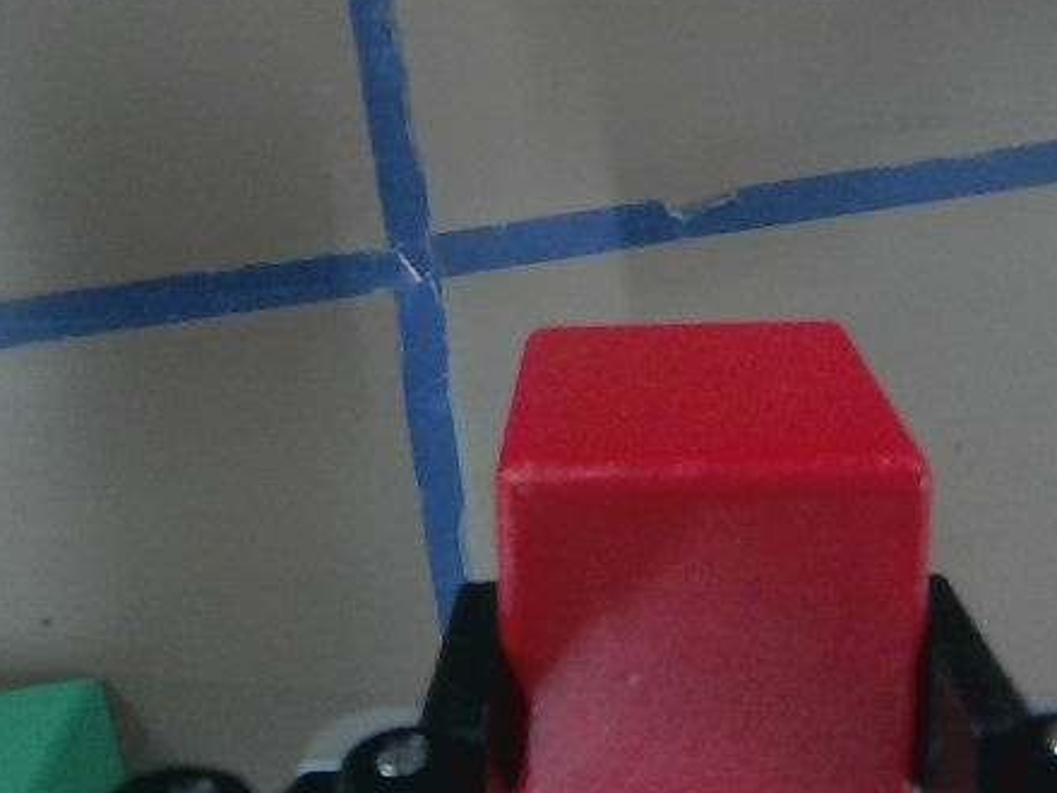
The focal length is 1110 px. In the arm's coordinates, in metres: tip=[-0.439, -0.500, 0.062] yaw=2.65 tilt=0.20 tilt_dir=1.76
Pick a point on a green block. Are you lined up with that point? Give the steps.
Green block: at (32, 750)
Where the gripper would land: (697, 638)
Gap right in the picture ≈ -0.115 m
Gap up in the picture ≈ -0.046 m
Picture right, in the arm's axes = (cos(yaw), sin(yaw)) = (cos(2.65), sin(2.65)) = (-0.882, 0.472)
Picture up, in the arm's axes = (-sin(yaw), cos(yaw)) = (-0.472, -0.882)
Move = gap right × picture right + gap up × picture up = -0.115 × (-0.882, 0.472) + (-0.046) × (-0.472, -0.882) = (0.123, -0.014) m
New position = tip + move = (-0.439, -0.500) + (0.123, -0.014) = (-0.316, -0.514) m
Distance to move = √(0.123² + (-0.014)²) = 0.124 m
Lined up (within 0.02 m)? 0.124 ≥ 0.02, so no
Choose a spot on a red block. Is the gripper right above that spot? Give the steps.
Red block: at (714, 481)
Where the gripper would land: (697, 638)
Gap right in the picture ≈ -0.002 m
Gap up in the picture ≈ 0.034 m
Picture right, in the arm's axes = (cos(yaw), sin(yaw)) = (cos(2.65), sin(2.65)) = (-0.882, 0.472)
Picture up, in the arm's axes = (-sin(yaw), cos(yaw)) = (-0.472, -0.882)
Move = gap right × picture right + gap up × picture up = -0.002 × (-0.882, 0.472) + 0.034 × (-0.472, -0.882) = (-0.014, -0.031) m
New position = tip + move = (-0.439, -0.500) + (-0.014, -0.031) = (-0.453, -0.531) m
Distance to move = √((-0.014)² + (-0.031)²) = 0.034 m
Lined up (within 0.02 m)? 0.034 ≥ 0.02, so no
